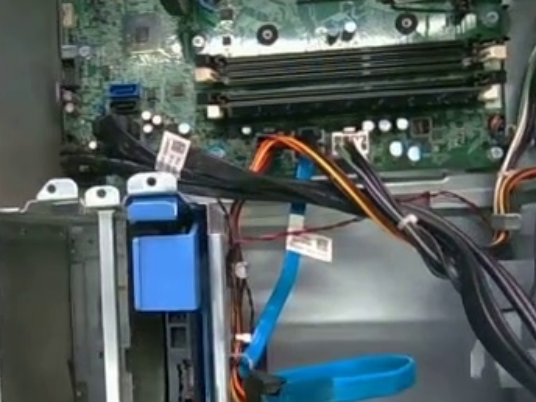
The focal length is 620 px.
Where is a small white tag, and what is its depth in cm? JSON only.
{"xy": [175, 147], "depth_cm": 28.2}
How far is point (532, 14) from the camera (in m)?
0.335
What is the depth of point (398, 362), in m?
0.208
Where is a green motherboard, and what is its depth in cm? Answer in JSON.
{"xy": [290, 42], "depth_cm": 34.6}
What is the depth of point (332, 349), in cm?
36.4
